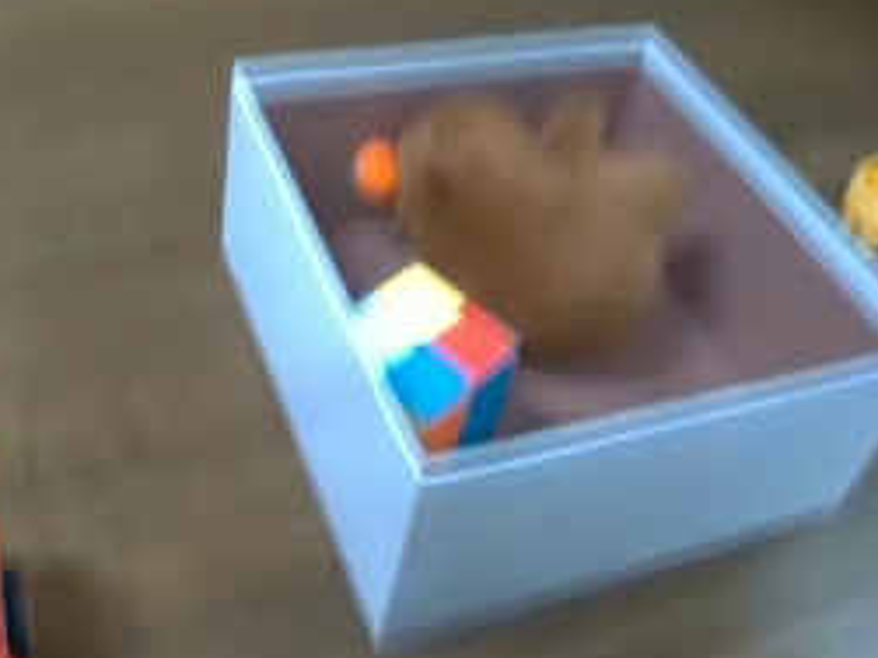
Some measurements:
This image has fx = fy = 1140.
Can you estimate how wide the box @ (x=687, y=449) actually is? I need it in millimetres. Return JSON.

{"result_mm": 214}

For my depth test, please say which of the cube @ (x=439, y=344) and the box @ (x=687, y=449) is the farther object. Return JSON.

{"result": "cube"}

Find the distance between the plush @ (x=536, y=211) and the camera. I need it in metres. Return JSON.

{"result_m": 0.429}

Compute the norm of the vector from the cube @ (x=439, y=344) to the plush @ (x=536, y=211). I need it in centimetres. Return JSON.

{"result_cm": 7.0}

